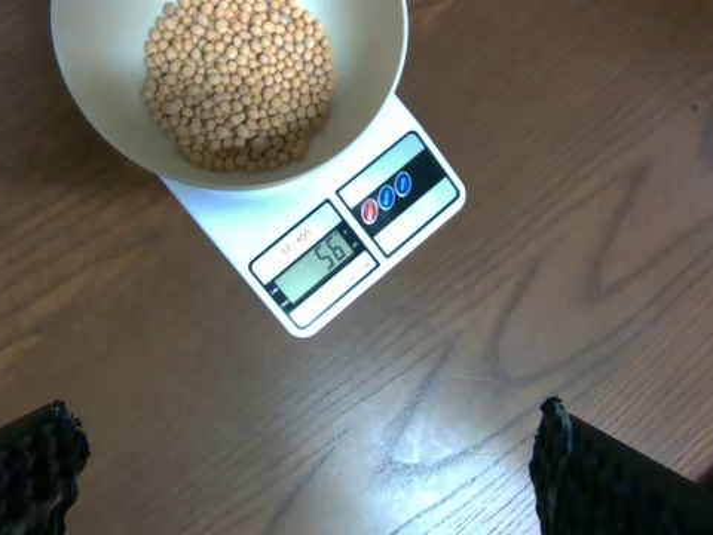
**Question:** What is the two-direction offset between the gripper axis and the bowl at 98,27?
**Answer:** 4.4 inches left; 3.0 inches up.

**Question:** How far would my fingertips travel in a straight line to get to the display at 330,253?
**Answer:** About 8.7 inches.

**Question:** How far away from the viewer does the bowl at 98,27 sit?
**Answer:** About 9.8 inches.

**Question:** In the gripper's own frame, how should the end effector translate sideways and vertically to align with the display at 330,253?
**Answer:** 0.5 inches right; 2.2 inches down.

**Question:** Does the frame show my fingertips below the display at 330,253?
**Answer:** Yes.

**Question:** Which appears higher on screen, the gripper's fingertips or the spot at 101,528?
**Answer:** The gripper's fingertips.

